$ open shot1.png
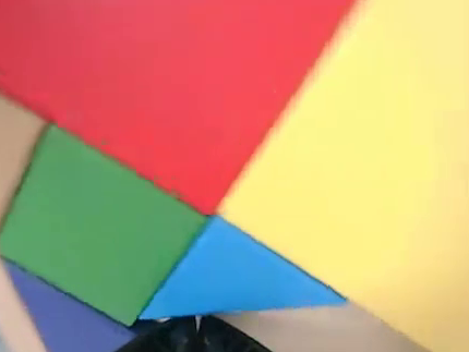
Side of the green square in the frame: left.
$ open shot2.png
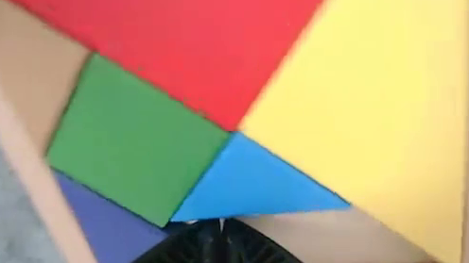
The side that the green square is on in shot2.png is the left.
